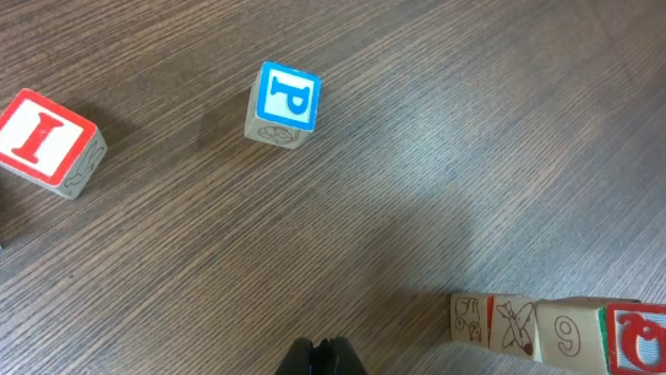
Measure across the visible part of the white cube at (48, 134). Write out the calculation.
True size: about 3.1 cm
Opposite edges: (26, 178), (63, 108)
Size in the image = sqrt((63 - 26)^2 + (178 - 108)^2) = 79 px
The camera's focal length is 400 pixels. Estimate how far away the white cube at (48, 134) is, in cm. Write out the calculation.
Distance = focal length * true size / size in the image = 400 * 3.1 / 79 = 15.7 cm
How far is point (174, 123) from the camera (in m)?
0.200
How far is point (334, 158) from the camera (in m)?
0.229
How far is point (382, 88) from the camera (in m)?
0.248
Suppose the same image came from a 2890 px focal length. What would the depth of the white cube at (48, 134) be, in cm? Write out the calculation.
Distance = focal length * true size / size in the image = 2890 * 3.1 / 79 = 113.4 cm
